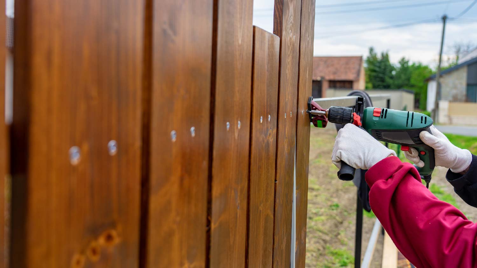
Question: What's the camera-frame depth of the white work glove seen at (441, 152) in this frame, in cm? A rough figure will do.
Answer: 128 cm

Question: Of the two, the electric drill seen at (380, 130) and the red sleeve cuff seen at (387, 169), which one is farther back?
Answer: the electric drill

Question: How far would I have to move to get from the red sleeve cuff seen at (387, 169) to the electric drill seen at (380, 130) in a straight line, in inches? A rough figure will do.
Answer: 8 in

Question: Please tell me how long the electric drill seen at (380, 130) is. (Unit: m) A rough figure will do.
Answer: 0.33 m

